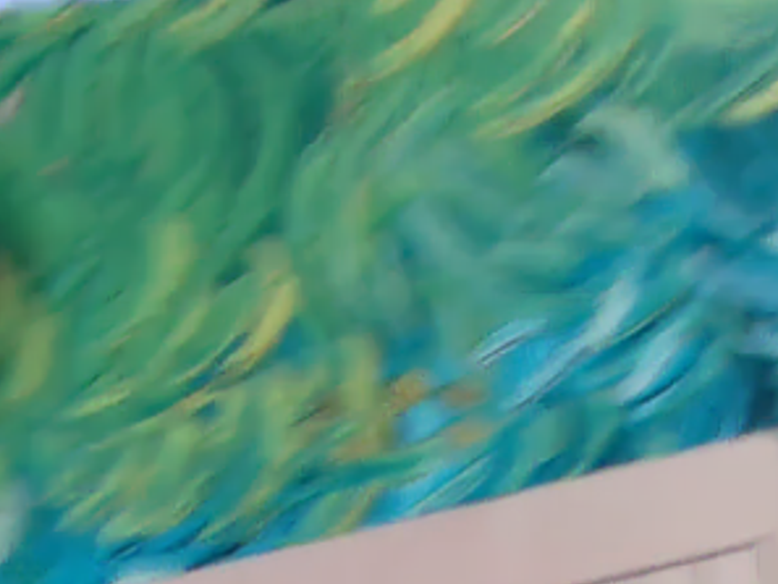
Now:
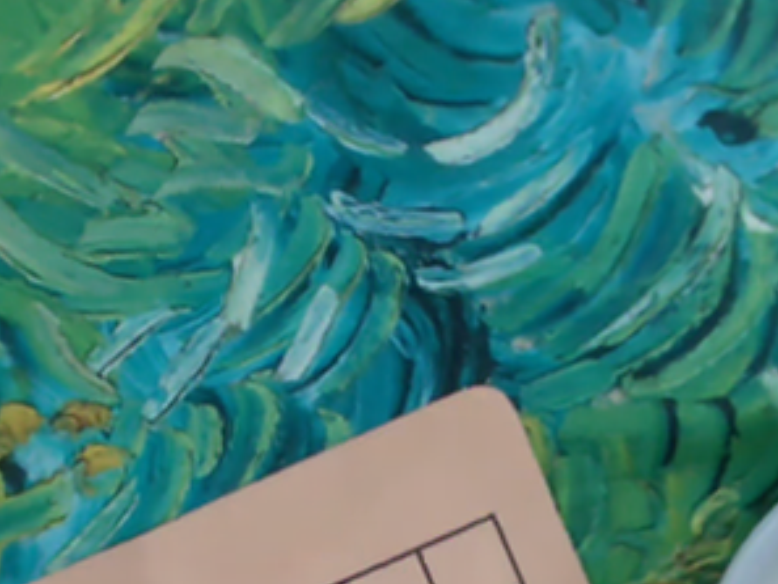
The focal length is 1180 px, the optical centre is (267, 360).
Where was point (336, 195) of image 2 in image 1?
[695, 256]
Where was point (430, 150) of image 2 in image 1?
[773, 235]
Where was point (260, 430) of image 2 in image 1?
[592, 436]
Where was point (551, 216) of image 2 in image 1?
out of view
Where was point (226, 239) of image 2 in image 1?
[602, 275]
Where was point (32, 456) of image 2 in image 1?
[416, 419]
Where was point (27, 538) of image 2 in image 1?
[394, 486]
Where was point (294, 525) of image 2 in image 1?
[610, 515]
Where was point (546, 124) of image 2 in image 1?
out of view
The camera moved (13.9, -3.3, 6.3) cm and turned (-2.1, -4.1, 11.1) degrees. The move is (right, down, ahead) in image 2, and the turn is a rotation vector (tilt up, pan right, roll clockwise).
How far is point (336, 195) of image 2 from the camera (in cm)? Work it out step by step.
In image 1: (695, 256)
Lens distortion: small
Without the rotation = (695, 256) rotated by (2.1, 4.1, -11.1) degrees = (762, 117)
Shift in x = 762 − 336 = 426 px
Pixels from centre = 762 − 267 = 495 px
Depth = (focal length × move right − pixels from centre × move ahead) / shift = (1180 × 13.9 − 495 × 6.3) / 426 = (16402 − 3118.5) / 426 = 13283.5 / 426 = 31.2 cm
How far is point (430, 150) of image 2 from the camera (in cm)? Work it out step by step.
In image 1: (773, 235)
Lens distortion: small
Without the rotation = (773, 235) rotated by (2.1, 4.1, -11.1) degrees = (840, 79)
Shift in x = 840 − 430 = 410 px
Pixels from centre = 840 − 267 = 573 px
Depth = (focal length × move right − pixels from centre × move ahead) / shift = (1180 × 13.9 − 573 × 6.3) / 410 = (16402 − 3609.9) / 410 = 12792.1 / 410 = 31.2 cm
